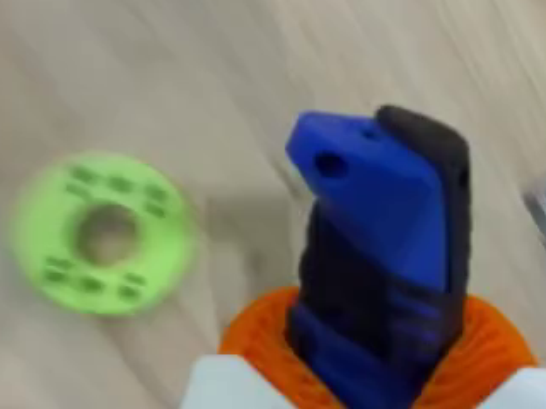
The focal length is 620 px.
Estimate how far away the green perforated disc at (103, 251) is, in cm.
33.7
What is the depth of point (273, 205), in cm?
37.7
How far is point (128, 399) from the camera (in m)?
0.37
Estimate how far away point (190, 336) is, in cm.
37.1
